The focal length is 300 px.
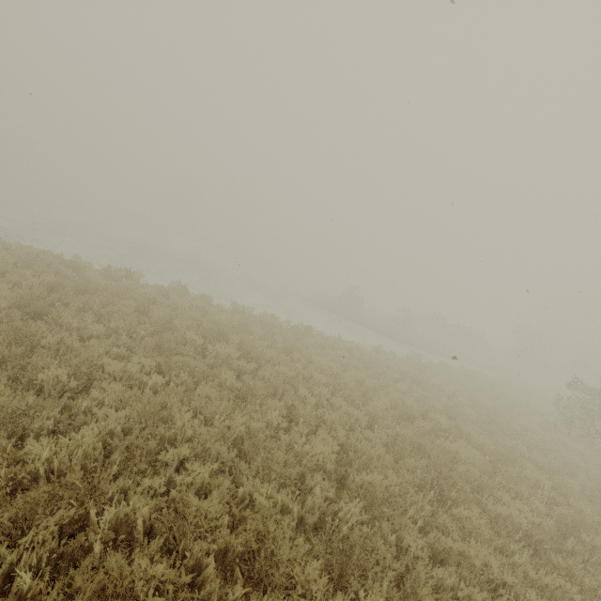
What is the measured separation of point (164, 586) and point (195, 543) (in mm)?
483

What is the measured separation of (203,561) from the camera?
10.4ft

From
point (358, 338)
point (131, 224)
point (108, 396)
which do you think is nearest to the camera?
point (108, 396)

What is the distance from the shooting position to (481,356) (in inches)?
1185

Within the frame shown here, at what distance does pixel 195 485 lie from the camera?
13.4 ft

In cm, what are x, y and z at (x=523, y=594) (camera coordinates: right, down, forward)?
(304, 401, 409)

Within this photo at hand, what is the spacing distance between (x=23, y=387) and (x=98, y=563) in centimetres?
352

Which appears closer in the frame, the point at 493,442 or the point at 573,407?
the point at 493,442

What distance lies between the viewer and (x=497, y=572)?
4039mm

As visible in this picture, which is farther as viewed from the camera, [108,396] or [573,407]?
[573,407]

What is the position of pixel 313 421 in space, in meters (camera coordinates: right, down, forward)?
(0.28, 2.63, 6.55)

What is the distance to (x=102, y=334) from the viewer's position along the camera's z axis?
7391mm

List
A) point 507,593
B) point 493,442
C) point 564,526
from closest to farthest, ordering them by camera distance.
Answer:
point 507,593 < point 564,526 < point 493,442

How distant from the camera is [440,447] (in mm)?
7539

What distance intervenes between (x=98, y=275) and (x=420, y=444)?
37.5 ft

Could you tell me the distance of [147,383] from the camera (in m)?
6.19

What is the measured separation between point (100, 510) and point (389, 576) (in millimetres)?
3414

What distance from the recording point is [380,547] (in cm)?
376

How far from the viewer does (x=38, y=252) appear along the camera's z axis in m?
11.3

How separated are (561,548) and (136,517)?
7204 millimetres
